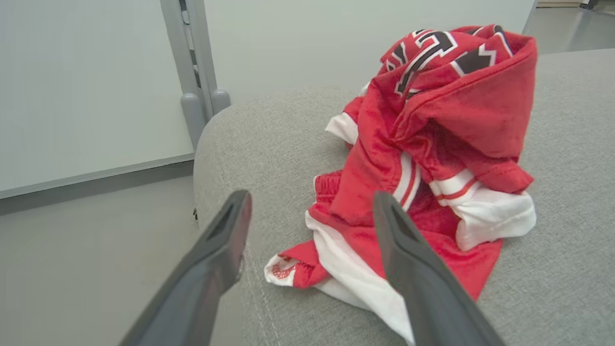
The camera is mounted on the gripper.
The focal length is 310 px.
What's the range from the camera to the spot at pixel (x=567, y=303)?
approximately 18.4 cm
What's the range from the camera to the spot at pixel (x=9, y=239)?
approximately 64.7 cm
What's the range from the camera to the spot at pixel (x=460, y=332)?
approximately 6.2 cm
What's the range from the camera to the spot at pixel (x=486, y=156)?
approximately 19.4 cm
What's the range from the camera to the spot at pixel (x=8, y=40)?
approximately 51.5 cm
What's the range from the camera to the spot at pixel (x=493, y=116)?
approximately 17.7 cm
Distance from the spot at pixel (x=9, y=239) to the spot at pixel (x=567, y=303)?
approximately 95.0 cm
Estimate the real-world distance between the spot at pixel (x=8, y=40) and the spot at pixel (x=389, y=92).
approximately 68.7 cm
